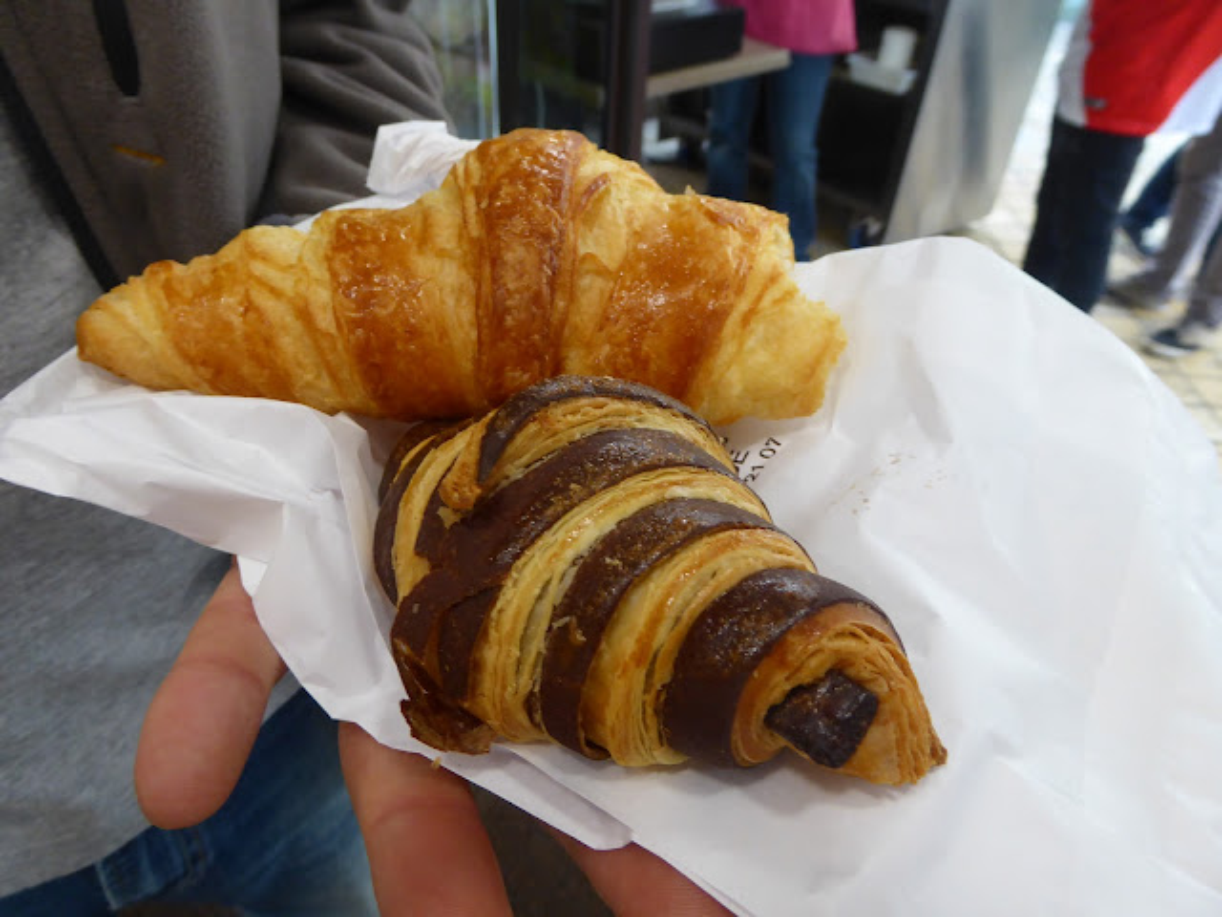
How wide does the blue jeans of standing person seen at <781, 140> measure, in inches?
15.3 in
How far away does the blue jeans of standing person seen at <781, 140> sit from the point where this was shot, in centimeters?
373.9 cm
